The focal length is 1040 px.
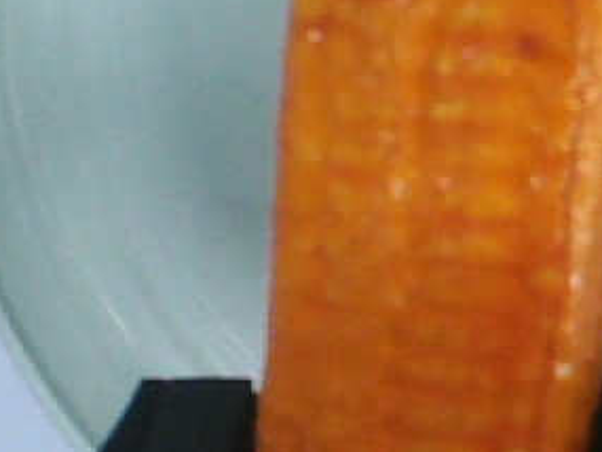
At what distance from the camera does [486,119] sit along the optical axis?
0.095 meters

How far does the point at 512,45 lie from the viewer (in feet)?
0.307

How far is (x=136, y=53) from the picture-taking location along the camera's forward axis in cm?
18.6

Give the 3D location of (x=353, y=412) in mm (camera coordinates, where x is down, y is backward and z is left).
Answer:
(18, -102, -5)

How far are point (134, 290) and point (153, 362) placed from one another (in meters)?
0.013

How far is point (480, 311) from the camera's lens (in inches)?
3.83

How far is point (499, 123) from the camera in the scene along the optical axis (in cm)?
9.5

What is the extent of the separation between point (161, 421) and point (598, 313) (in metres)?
0.044

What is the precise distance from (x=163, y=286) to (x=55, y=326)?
19 millimetres

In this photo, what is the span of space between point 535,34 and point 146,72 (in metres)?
0.105

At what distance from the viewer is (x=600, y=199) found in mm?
98

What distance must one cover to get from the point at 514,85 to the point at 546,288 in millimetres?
20

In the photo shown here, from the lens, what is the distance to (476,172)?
9.5 cm

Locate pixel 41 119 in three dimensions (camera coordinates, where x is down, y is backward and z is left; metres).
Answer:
(-0.019, -0.185, 0.044)

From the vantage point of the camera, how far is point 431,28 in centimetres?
9.4

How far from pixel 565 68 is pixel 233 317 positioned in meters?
0.101

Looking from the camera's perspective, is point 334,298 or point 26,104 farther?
point 26,104

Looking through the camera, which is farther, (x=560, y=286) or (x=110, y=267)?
(x=110, y=267)

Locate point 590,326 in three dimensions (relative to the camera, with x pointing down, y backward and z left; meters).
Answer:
(0.010, -0.101, -0.029)

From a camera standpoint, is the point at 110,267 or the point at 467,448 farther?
the point at 110,267

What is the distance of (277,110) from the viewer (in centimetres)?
17.7
